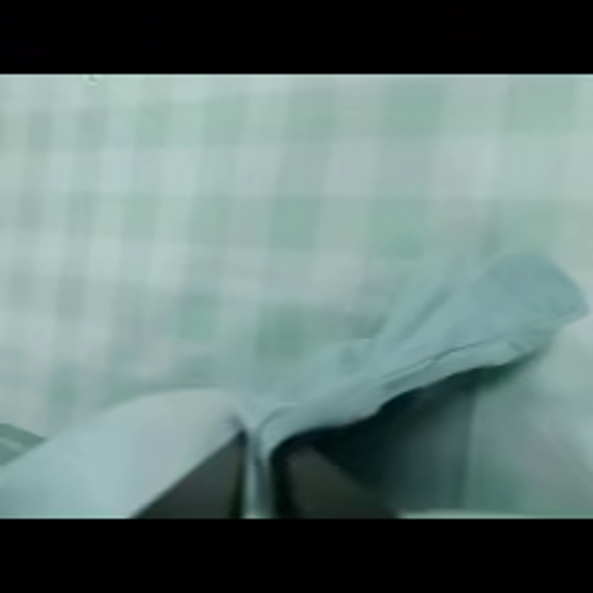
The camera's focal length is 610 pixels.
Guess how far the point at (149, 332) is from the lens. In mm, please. 515
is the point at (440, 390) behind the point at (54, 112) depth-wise no
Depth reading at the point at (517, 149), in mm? 359
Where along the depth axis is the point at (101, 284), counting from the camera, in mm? 547
